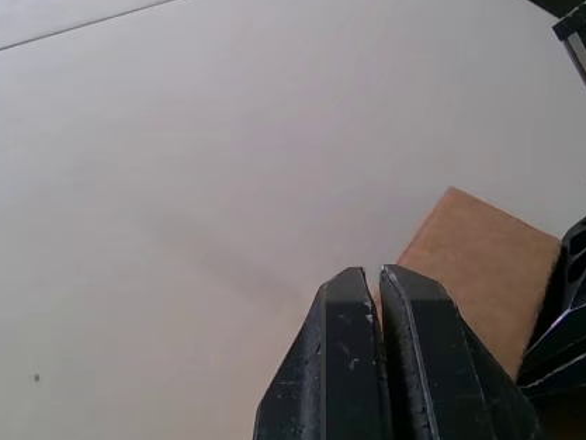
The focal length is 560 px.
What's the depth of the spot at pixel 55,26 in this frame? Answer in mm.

The estimated depth of the spot at pixel 55,26 from the camera is 257 mm.

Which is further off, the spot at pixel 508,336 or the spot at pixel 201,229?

Looking at the spot at pixel 508,336 and the spot at pixel 201,229, the one further back is the spot at pixel 201,229.

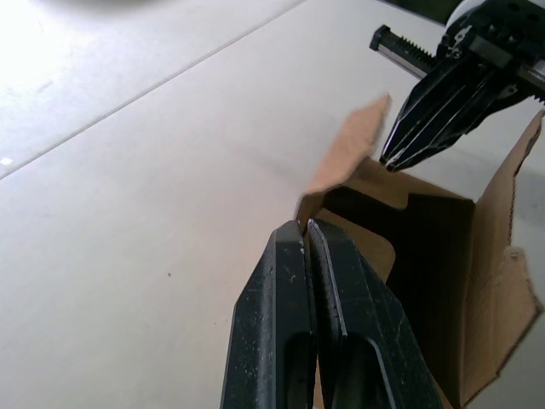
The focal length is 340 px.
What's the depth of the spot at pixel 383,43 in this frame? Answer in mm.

The estimated depth of the spot at pixel 383,43 from the camera is 194 mm.

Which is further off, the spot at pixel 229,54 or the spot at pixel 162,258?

Looking at the spot at pixel 229,54 and the spot at pixel 162,258, the one further back is the spot at pixel 229,54.

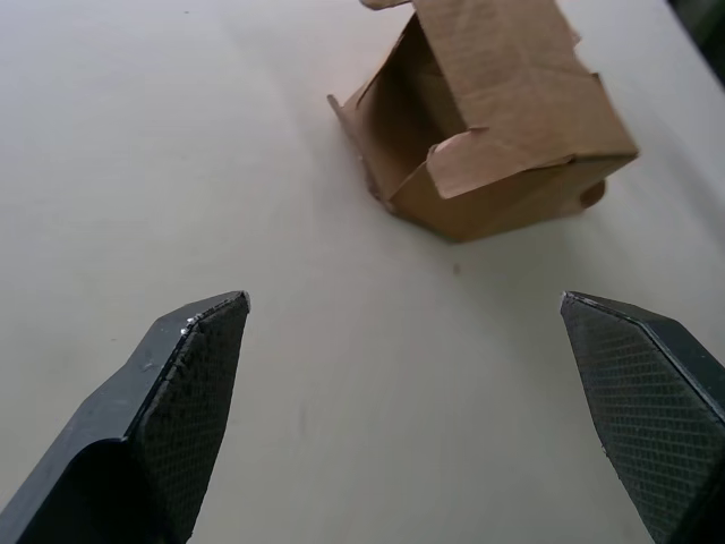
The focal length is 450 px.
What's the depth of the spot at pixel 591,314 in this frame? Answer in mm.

The estimated depth of the spot at pixel 591,314 from the camera is 90 mm.

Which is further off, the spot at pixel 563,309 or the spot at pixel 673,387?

Looking at the spot at pixel 563,309 and the spot at pixel 673,387, the one further back is the spot at pixel 563,309.

